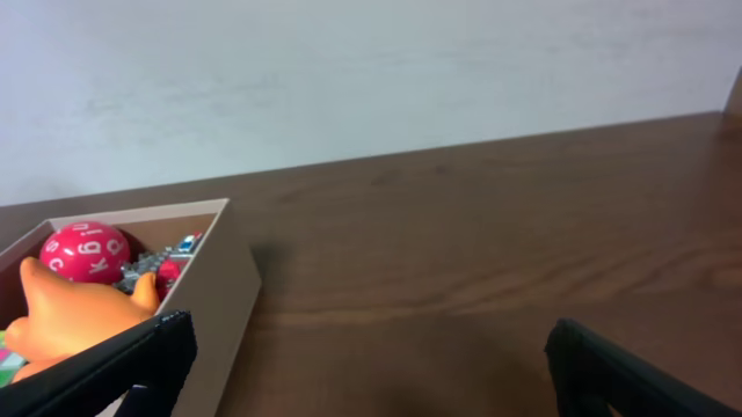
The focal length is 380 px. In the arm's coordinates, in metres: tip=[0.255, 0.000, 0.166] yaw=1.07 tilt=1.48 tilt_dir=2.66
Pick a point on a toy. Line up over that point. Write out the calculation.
Toy: pixel (71, 313)
Spot straight below the gripper: below the image
Gap right in the image ≈ -0.224 m
Gap up in the image ≈ 0.119 m
Image right, in the arm's axes = (cos(yaw), sin(yaw)) = (cos(1.07), sin(1.07)) = (0.480, 0.877)
Image up, in the arm's axes = (-sin(yaw), cos(yaw)) = (-0.877, 0.480)
Move = gap right × image right + gap up × image up = -0.224 × (0.480, 0.877) + 0.119 × (-0.877, 0.480) = (-0.212, -0.139) m
Target = tip + move = (0.255, 0.000) + (-0.212, -0.139) = (0.043, -0.139) m
Length of the move = √((-0.212)² + (-0.139)²) = 0.254 m
Lined up to begin with (within 0.02 m)? 0.254 ≥ 0.02, so no
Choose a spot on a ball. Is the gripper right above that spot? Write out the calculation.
Ball: pixel (85, 251)
Spot straight below the gripper: below the image
Gap right in the image ≈ -0.260 m
Gap up in the image ≈ 0.189 m
Image right, in the arm's axes = (cos(yaw), sin(yaw)) = (cos(1.07), sin(1.07)) = (0.480, 0.877)
Image up, in the arm's axes = (-sin(yaw), cos(yaw)) = (-0.877, 0.480)
Move = gap right × image right + gap up × image up = -0.260 × (0.480, 0.877) + 0.189 × (-0.877, 0.480) = (-0.291, -0.137) m
Target = tip + move = (0.255, 0.000) + (-0.291, -0.137) = (-0.036, -0.137) m
Length of the move = √((-0.291)² + (-0.137)²) = 0.322 m
Lined up (within 0.02 m)? 0.322 ≥ 0.02, so no
